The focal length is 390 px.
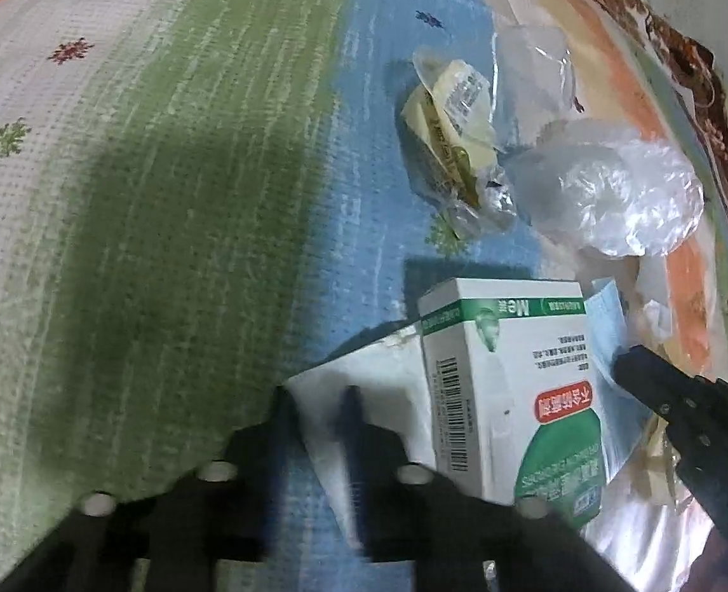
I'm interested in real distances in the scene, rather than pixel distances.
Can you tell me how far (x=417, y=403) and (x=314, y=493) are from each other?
0.045m

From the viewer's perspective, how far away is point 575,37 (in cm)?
34.1

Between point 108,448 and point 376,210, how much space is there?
12.9 centimetres

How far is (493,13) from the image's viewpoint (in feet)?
0.878

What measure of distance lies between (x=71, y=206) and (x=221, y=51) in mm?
101

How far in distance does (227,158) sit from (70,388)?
0.100m

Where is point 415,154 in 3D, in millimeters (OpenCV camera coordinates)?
(25, -65, 171)

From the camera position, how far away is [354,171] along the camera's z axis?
0.155 m

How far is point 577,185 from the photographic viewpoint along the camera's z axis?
0.163 m

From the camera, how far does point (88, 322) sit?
0.101 meters

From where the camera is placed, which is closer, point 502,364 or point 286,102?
point 502,364

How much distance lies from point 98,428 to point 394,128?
17.1cm

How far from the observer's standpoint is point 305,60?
0.166 m

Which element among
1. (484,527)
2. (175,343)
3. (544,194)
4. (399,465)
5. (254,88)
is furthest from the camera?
(544,194)

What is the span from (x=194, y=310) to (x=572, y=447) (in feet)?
0.467

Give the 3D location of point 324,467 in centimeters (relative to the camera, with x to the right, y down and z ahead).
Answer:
(-1.1, 5.5, 11.5)

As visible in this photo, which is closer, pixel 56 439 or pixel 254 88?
pixel 56 439

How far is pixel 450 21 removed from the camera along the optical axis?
23.2 cm

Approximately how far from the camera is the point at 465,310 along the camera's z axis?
119 millimetres

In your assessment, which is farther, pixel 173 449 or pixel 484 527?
pixel 173 449

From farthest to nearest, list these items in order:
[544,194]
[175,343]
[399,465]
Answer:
[544,194] > [175,343] > [399,465]

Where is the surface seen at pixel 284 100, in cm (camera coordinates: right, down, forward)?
(-3.3, -8.6, 15.3)

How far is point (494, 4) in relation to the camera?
276 millimetres
